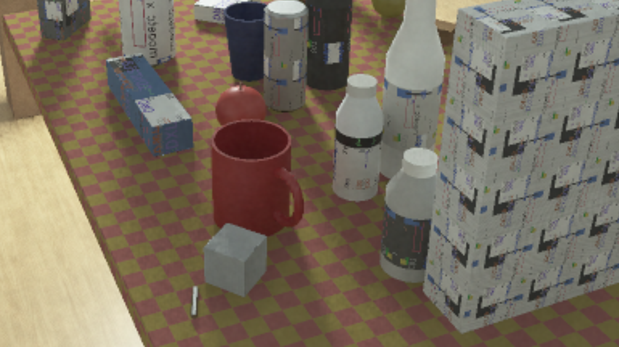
Prompt: Less than 0.3 metres from the camera: is that where the surface at 455,264 is?
Response: No.

Prompt: Where along the depth axis is the jar near 147,5, counting from the camera (m)?
Response: 1.125 metres.

Prompt: Need depth of the box near 150,105 from the camera. In m, please.
Response: 1.009 metres.

